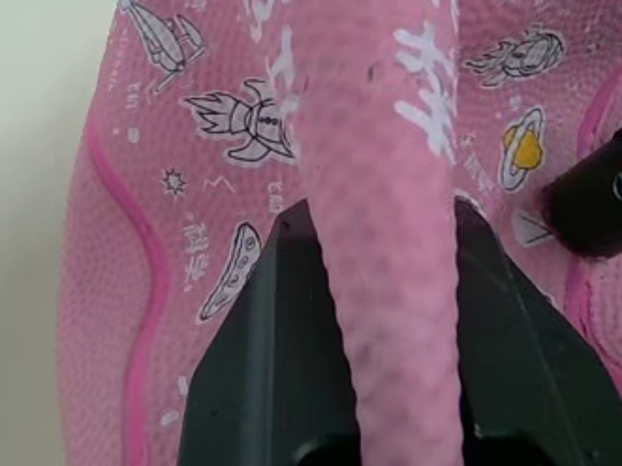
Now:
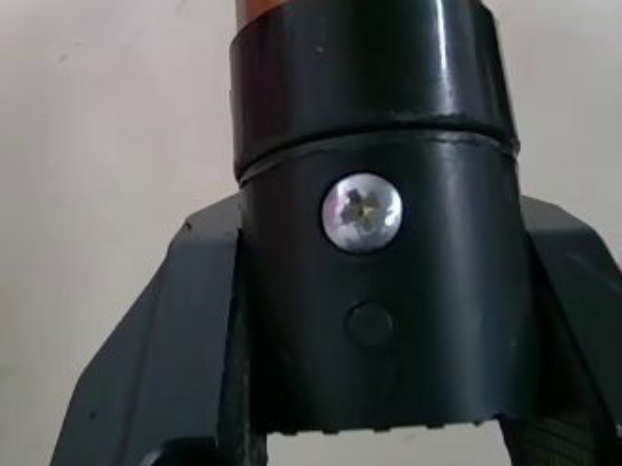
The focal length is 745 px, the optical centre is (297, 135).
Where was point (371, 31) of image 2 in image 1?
moved
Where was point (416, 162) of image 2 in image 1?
moved
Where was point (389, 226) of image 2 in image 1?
moved
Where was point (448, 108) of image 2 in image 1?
moved
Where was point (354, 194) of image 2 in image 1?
moved
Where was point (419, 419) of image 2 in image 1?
on the gripper
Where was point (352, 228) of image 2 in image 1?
moved
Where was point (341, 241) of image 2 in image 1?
moved
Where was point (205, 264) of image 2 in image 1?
on the gripper
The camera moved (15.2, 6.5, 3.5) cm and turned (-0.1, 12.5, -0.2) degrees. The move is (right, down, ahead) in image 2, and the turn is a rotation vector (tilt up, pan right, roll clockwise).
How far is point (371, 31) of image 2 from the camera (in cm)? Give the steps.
Same point in image 1: it moved, so can't triangulate
Depth ≈ 7.3 cm
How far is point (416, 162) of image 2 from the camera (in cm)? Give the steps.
Same point in image 1: it moved, so can't triangulate
Depth ≈ 6.9 cm
